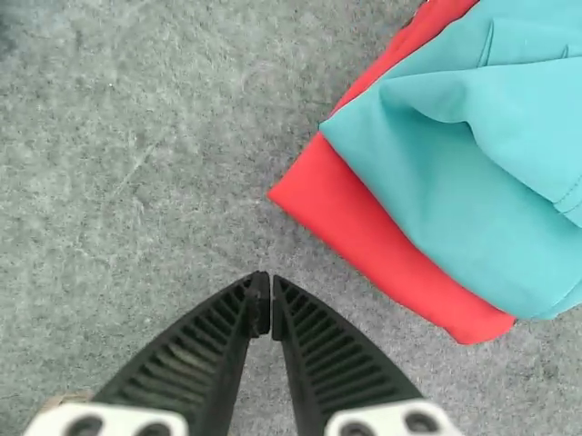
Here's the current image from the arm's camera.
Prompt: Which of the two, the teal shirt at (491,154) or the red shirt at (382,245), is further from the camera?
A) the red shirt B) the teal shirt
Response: A

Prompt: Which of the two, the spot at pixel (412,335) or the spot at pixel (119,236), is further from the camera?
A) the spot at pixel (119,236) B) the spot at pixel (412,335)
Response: B

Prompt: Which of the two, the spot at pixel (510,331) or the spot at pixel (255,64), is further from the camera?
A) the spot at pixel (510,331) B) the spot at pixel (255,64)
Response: A

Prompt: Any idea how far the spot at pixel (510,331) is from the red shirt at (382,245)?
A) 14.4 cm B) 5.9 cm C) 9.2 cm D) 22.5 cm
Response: A

